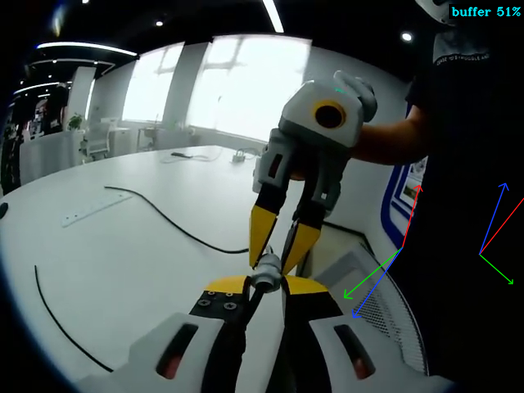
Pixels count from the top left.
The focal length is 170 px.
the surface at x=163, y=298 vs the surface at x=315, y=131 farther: The surface at x=163, y=298.
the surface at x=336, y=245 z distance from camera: 207.0 cm.
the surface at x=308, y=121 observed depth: 14.1 cm.
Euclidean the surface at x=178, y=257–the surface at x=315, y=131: 34.8 cm.
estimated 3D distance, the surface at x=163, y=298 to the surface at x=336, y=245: 220.2 cm.
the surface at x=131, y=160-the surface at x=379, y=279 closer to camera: The surface at x=379, y=279.
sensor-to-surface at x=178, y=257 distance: 32.5 cm.
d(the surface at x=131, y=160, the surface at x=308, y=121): 113.2 cm.
